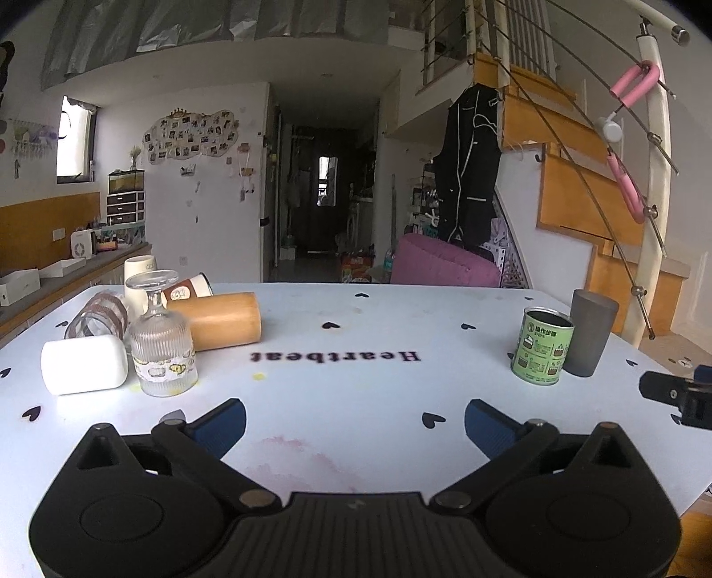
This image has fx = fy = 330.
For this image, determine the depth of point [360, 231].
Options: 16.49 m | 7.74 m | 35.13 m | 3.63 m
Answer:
3.63 m
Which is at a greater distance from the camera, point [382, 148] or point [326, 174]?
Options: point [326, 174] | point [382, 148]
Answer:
point [326, 174]
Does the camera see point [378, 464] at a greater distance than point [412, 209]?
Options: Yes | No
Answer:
No
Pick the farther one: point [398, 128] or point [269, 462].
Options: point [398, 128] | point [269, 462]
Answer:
point [398, 128]
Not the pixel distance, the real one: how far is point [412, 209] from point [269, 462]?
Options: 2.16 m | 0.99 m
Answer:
2.16 m
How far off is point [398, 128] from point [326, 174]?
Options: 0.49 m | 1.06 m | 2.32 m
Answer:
2.32 m
